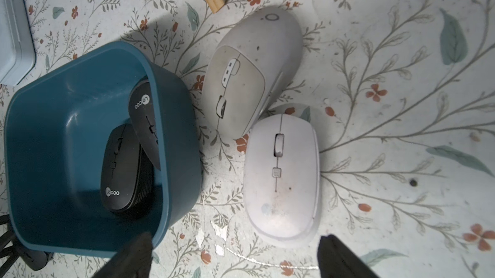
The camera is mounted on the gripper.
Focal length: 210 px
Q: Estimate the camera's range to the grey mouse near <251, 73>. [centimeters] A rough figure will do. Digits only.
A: 15
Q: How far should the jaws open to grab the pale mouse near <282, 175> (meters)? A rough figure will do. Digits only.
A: 0.06
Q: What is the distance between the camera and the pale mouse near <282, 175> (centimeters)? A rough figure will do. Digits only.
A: 15
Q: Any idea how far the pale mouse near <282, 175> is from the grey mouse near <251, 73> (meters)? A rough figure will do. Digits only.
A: 0.07
